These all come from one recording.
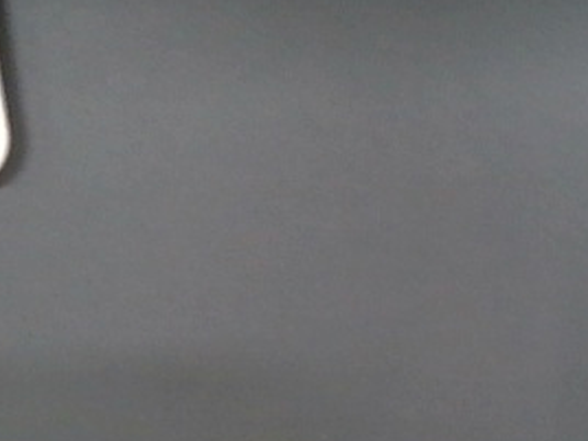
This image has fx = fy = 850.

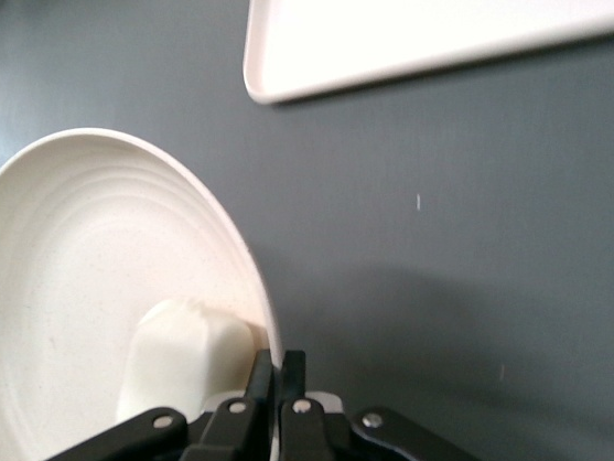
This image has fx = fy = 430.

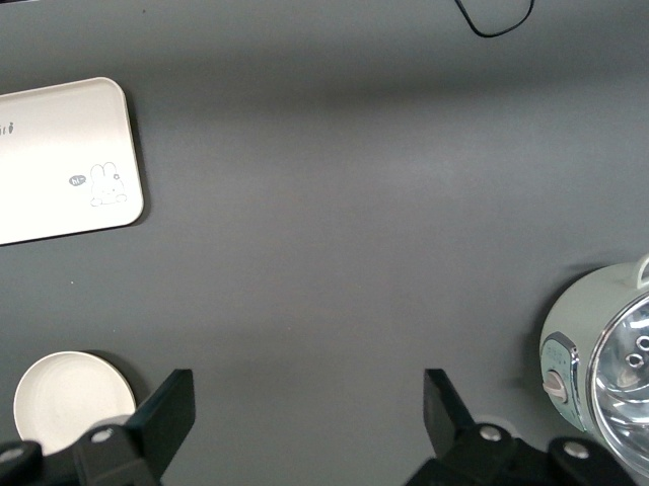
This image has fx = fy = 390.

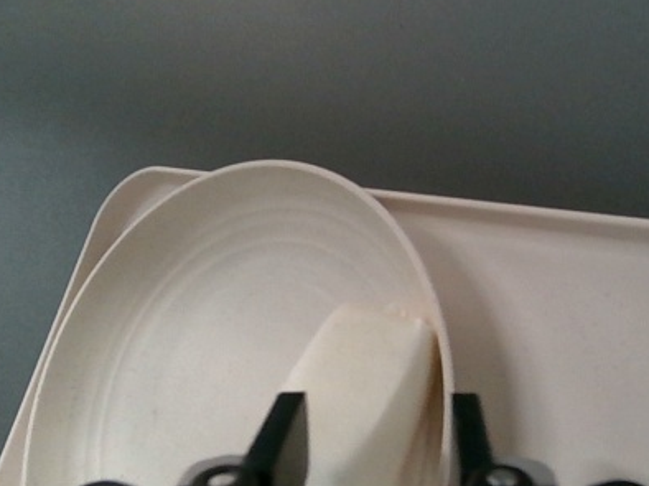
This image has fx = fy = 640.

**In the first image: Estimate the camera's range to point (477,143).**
Looks like 21.2 inches.

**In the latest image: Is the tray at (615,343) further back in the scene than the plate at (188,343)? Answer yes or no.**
No

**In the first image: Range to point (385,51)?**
Estimated at 21.4 inches.

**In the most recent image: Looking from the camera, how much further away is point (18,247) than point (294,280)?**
Estimated 5.2 inches.

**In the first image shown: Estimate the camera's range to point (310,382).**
Somewhere near 22.4 inches.

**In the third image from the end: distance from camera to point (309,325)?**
Its depth is about 11.5 inches.

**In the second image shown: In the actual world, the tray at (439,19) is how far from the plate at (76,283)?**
Straight line: 9.9 inches.

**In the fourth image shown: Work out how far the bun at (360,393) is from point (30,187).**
I get 11.6 inches.

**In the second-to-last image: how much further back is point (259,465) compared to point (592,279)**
Close to 4.4 inches.

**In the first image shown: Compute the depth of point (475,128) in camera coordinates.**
21.2 inches from the camera.

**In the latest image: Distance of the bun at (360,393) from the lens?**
Maybe 7.6 inches.

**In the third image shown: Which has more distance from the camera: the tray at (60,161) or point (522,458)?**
The tray at (60,161) is further.

